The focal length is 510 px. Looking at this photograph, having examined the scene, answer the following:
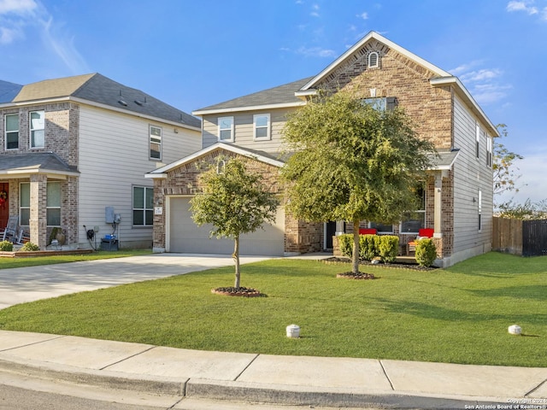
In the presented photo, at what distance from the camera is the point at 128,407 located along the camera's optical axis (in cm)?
491

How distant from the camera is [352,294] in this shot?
1044cm

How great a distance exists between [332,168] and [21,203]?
16.4 metres

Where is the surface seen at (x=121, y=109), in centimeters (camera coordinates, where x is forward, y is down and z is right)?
(2291, -432, -688)

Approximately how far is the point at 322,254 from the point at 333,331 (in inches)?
462

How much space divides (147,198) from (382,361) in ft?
68.4

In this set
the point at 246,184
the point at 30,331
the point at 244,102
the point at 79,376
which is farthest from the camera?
the point at 244,102

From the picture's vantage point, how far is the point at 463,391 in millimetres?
5035

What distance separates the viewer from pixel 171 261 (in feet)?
55.2

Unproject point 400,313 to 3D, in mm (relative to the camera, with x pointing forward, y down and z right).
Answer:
(8555, 1846, 2150)

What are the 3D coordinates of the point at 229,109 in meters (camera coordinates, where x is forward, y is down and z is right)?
(22.19, -4.19, -1.93)

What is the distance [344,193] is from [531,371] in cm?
773

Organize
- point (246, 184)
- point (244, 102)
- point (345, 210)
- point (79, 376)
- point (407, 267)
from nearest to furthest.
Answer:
point (79, 376), point (246, 184), point (345, 210), point (407, 267), point (244, 102)

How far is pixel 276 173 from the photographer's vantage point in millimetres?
18500

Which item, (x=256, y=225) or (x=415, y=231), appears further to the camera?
(x=415, y=231)

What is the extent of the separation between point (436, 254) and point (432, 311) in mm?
7134

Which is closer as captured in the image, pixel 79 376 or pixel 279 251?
pixel 79 376

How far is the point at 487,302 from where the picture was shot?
32.1 ft

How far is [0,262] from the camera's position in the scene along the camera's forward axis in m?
16.3

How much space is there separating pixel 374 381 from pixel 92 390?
3000 mm

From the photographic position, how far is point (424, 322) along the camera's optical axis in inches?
313

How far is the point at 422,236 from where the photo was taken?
1712cm

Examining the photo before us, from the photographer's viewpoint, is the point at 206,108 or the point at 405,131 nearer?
the point at 405,131
